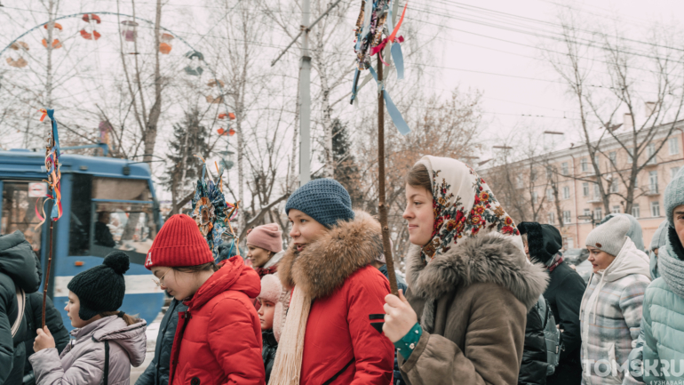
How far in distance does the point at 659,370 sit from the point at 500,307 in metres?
1.08

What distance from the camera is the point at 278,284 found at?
3232 millimetres

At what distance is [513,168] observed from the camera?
29.0 metres

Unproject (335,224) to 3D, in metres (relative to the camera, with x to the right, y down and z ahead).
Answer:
(-0.03, 0.16, 2.27)

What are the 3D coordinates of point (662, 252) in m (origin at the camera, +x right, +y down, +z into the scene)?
(1.37, 0.26, 1.88)

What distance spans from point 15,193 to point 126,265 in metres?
5.41

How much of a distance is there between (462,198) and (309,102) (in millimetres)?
7120

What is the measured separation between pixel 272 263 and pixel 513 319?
2864 millimetres

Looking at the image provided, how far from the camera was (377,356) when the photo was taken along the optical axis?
69.1 inches

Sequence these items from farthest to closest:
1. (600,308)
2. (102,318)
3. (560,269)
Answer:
(560,269) → (600,308) → (102,318)

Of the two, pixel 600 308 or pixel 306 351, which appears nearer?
pixel 306 351

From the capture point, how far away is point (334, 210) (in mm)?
2301

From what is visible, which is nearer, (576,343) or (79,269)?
(576,343)

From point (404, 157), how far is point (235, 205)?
10828 mm

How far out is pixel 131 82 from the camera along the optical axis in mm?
12766

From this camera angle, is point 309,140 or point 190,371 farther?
point 309,140

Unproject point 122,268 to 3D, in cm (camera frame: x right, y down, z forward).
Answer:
(-136, 47, 273)

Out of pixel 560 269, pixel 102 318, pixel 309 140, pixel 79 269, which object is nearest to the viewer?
pixel 102 318

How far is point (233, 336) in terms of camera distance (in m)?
2.00

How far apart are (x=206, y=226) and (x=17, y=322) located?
123 centimetres

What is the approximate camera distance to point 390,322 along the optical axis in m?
1.35

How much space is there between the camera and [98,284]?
252cm

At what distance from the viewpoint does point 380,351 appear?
5.79 feet
